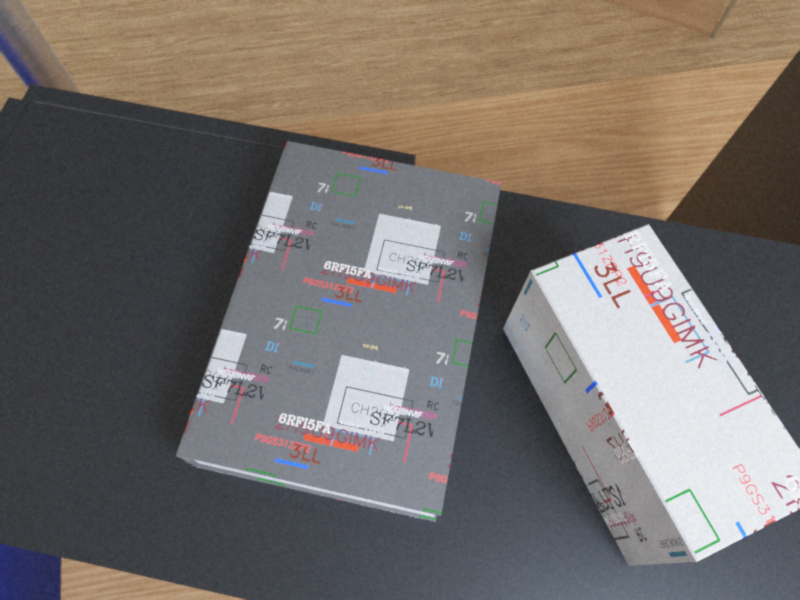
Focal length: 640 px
**Question:** So how far away from us is the book near (349,333) in this picture, in cm?
**Answer:** 32.1 centimetres

**Question:** Checking: how far is the spot at pixel (677,14) from my camera right now, in cm?
**Answer:** 188.2 centimetres

**Question:** Measure the straight-line distance from the spot at pixel (480,10) to the book near (349,333). Answer in cm.
**Answer:** 181.0 centimetres

**Question:** Where along the depth axis is the spot at pixel (363,483), counting from the camera, in cm?
**Answer:** 29.2 centimetres

**Question:** Of the box near (652,402) and the spot at pixel (760,307), which one is farther from the camera?
**Answer:** the spot at pixel (760,307)

**Question:** The spot at pixel (480,10) vs the spot at pixel (149,184), which is nearer the lens?
**Answer:** the spot at pixel (149,184)

**Question:** 20 centimetres: is the spot at pixel (126,394) farther than that from the camera?
**Answer:** yes

**Question:** distance from camera to the spot at pixel (682,310), in cm?
**Answer:** 28.4 centimetres

